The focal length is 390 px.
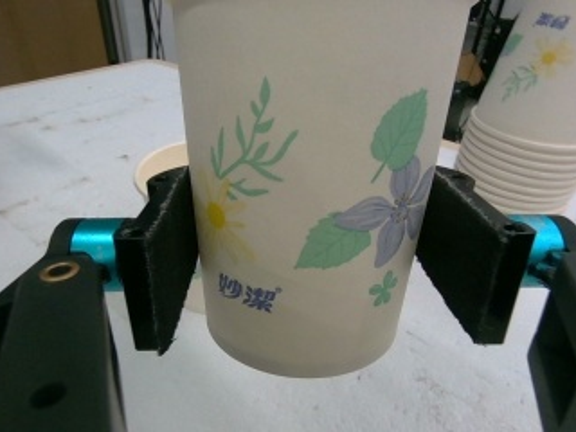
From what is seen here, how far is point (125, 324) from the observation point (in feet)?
0.695

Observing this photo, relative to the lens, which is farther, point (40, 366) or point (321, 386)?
point (321, 386)

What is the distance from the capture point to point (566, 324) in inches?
2.54

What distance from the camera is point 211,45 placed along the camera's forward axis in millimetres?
70

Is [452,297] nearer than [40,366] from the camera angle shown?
No

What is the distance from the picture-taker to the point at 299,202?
0.076 metres

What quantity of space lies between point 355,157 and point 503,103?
19.2 centimetres

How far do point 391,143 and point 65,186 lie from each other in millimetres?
329

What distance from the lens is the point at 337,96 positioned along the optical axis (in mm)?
68

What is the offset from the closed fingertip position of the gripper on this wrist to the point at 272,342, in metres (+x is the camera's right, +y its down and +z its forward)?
(-0.009, 0.023, -0.022)

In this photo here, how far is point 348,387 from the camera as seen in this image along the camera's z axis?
19.0 cm

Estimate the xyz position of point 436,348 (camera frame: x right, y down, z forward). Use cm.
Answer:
(7.9, 7.1, 21.2)

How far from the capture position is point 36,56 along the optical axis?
160.6cm

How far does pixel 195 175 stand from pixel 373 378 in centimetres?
15.3

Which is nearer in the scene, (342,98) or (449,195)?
(342,98)

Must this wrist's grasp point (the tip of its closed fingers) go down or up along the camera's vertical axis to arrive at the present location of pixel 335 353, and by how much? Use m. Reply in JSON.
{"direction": "down", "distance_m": 0.026}

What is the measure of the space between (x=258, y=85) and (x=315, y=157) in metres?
0.016

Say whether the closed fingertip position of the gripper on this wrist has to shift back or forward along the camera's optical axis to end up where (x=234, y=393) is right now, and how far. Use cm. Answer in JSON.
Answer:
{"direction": "forward", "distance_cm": 7.1}

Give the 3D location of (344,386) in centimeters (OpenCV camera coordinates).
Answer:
(2.7, 8.2, 19.0)

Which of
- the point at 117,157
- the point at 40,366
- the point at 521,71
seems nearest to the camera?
the point at 40,366

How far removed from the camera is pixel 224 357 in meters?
0.200

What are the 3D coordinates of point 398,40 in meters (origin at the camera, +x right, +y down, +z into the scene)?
(0.019, -0.030, 0.066)

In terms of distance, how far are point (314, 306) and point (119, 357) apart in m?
0.152

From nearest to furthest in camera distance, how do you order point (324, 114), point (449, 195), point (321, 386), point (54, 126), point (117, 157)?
point (324, 114) → point (449, 195) → point (321, 386) → point (117, 157) → point (54, 126)

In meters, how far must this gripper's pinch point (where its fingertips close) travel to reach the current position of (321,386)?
0.109

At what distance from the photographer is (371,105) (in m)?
0.070

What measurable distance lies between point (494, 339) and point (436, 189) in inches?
1.38
